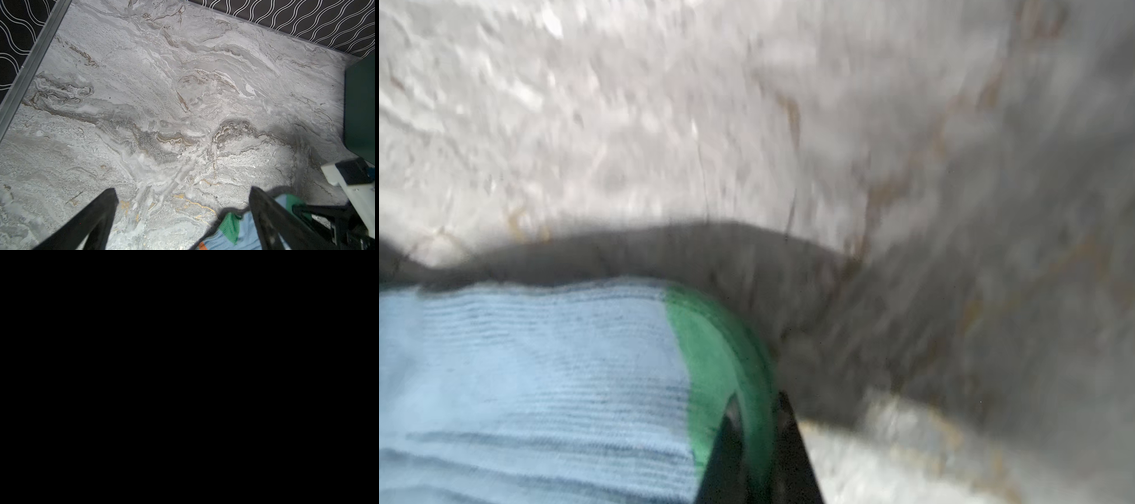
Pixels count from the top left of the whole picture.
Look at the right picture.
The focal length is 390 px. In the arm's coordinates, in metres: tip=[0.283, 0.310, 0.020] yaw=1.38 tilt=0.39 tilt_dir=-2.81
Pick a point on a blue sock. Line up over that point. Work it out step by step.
Blue sock: pixel (491, 398)
Going straight down, the gripper lands at: (763, 383)
Offset right in the picture ≈ -0.084 m
Offset up in the picture ≈ -0.011 m
Picture right, in the arm's axes = (cos(yaw), sin(yaw)) = (cos(1.38), sin(1.38)) = (0.190, 0.982)
Picture up, in the arm's axes = (-sin(yaw), cos(yaw)) = (-0.982, 0.190)
Move = offset right * picture right + offset up * picture up = -0.084 * (0.190, 0.982) + (-0.011) * (-0.982, 0.190) = (-0.005, -0.085) m
New position = tip + move = (0.283, 0.310) + (-0.005, -0.085) = (0.278, 0.225) m
Length of the move = sqrt((-0.005)^2 + (-0.085)^2) = 0.085 m
Already lined up (within 0.02 m)? 0.085 >= 0.02, so no
